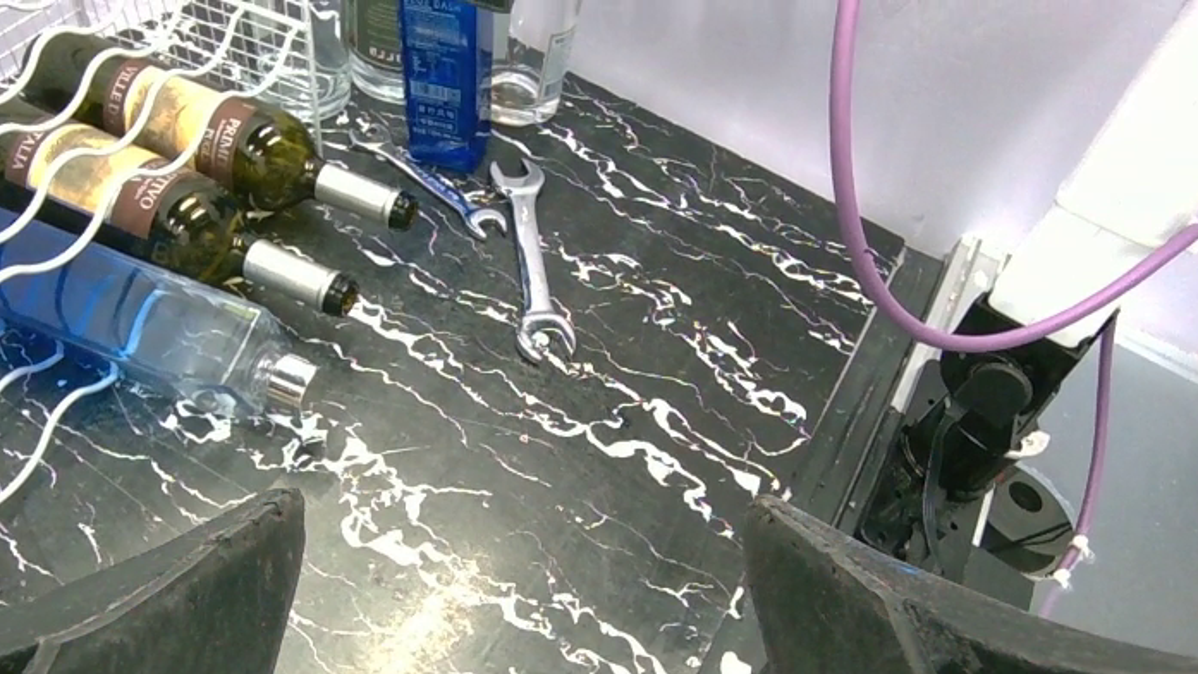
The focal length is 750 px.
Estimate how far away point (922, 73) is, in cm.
62.6
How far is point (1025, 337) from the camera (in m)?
0.400
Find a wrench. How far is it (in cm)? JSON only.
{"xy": [543, 322], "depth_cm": 54.5}
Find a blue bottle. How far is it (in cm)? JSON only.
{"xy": [437, 69], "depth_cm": 56.7}
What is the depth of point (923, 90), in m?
0.633
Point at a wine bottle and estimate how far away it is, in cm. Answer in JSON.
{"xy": [174, 219], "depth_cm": 45.9}
